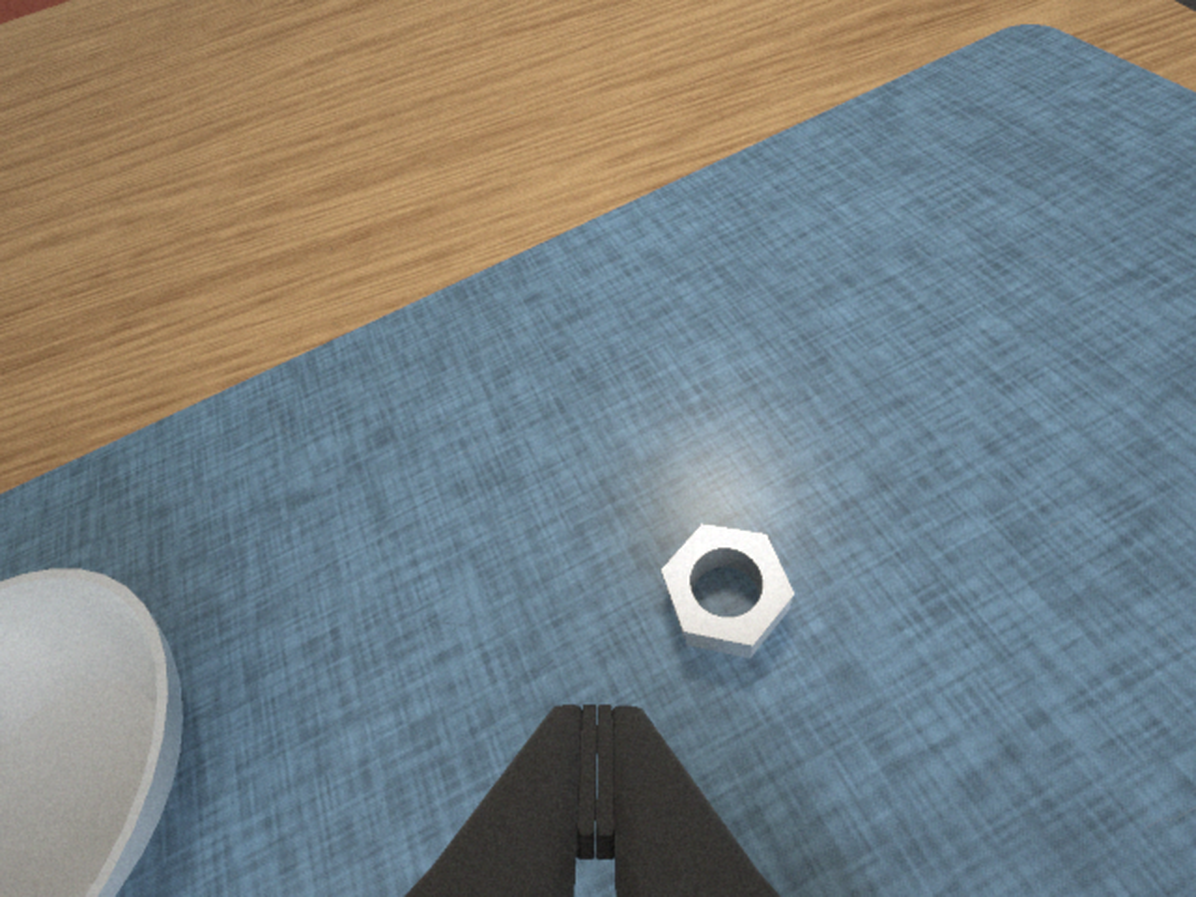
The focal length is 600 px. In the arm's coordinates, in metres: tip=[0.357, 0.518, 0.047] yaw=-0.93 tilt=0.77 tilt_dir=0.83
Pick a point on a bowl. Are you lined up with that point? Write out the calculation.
Bowl: pixel (81, 733)
Going straight down, the gripper lands at: (655, 757)
Gap right in the picture ~ -0.184 m
Gap up in the picture ~ 0.005 m
Picture right, in the arm's axes = (cos(yaw), sin(yaw)) = (cos(-0.93), sin(-0.93)) = (0.598, -0.802)
Picture up, in the arm's axes = (-sin(yaw), cos(yaw)) = (0.802, 0.598)
Move = gap right * picture right + gap up * picture up = -0.184 * (0.598, -0.802) + 0.005 * (0.802, 0.598) = (-0.106, 0.151) m
Target = tip + move = (0.357, 0.518) + (-0.106, 0.151) = (0.251, 0.669) m
Distance to move = sqrt((-0.106)**2 + 0.151**2) = 0.184 m
Lined up (within 0.02 m)? 0.184 >= 0.02, so no
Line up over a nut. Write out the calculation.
Nut: pixel (742, 559)
Going straight down, the gripper lands at: (655, 757)
Gap right in the picture ~ 0.029 m
Gap up in the picture ~ 0.052 m
Picture right, in the arm's axes = (cos(yaw), sin(yaw)) = (cos(-0.93), sin(-0.93)) = (0.598, -0.802)
Picture up, in the arm's axes = (-sin(yaw), cos(yaw)) = (0.802, 0.598)
Move = gap right * picture right + gap up * picture up = 0.029 * (0.598, -0.802) + 0.052 * (0.802, 0.598) = (0.059, 0.008) m
Target = tip + move = (0.357, 0.518) + (0.059, 0.008) = (0.416, 0.526) m
Distance to move = sqrt(0.059**2 + 0.008**2) = 0.060 m
Lined up before moving (within 0.02 m)? 0.060 >= 0.02, so no
